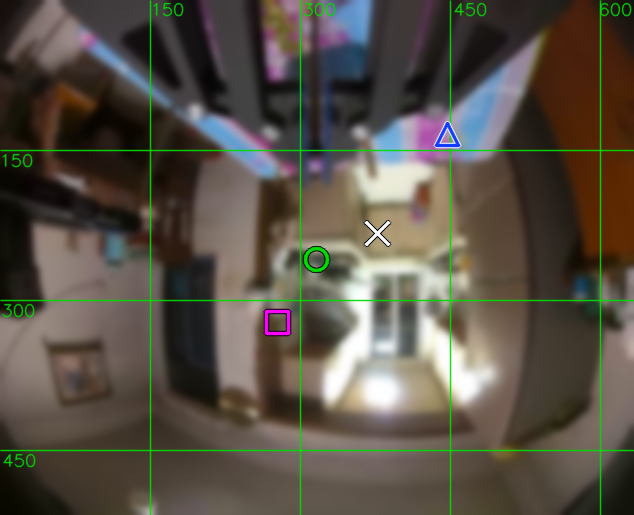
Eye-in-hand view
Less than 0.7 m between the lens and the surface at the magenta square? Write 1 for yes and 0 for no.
0
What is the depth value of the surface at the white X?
3.13 m
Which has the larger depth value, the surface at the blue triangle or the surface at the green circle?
the surface at the green circle
